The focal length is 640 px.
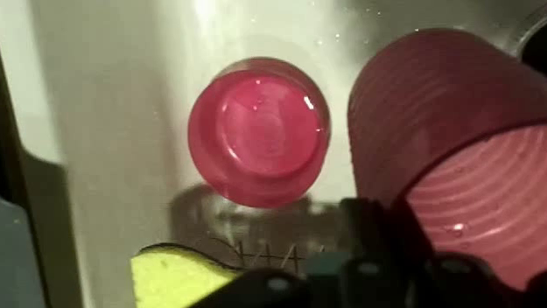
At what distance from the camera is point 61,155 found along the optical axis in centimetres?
44.3

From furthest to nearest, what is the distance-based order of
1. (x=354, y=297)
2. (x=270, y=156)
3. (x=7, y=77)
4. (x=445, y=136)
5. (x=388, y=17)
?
(x=270, y=156), (x=388, y=17), (x=7, y=77), (x=445, y=136), (x=354, y=297)

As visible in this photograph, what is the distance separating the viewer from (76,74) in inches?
17.76

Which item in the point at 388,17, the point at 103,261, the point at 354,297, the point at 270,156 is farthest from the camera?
the point at 270,156

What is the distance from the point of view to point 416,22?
0.520m

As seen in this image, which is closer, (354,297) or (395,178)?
(354,297)

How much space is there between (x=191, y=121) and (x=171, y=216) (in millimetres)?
88

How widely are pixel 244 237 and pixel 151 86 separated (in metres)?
0.174

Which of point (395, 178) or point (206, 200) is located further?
point (206, 200)

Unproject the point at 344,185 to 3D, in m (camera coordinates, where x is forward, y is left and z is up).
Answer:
(0.578, -0.063, -0.028)

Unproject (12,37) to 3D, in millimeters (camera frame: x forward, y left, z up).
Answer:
(408, 167, 74)

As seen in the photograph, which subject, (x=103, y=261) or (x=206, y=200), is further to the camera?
(x=206, y=200)

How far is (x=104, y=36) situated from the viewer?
0.477 meters

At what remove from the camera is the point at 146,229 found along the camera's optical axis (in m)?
0.537

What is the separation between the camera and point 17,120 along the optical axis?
1.372 ft

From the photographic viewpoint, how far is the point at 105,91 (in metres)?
0.483

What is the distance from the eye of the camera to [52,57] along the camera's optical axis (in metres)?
0.431

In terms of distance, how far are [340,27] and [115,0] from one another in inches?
7.19

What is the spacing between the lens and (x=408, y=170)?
15.4cm

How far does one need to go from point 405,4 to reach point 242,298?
442 mm

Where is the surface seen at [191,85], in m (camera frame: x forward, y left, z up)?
(0.569, 0.073, 0.061)

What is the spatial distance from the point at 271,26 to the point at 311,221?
7.13 inches

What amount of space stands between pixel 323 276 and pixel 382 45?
16.69 inches
